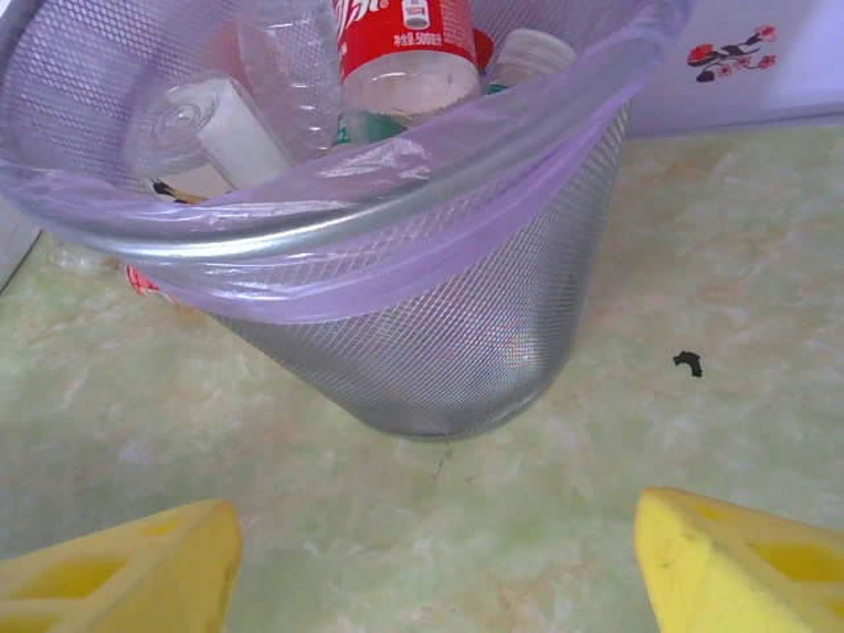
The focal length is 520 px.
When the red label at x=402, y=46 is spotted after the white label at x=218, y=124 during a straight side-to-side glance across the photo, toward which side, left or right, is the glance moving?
right

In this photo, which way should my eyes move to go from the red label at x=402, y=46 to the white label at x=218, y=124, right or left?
left

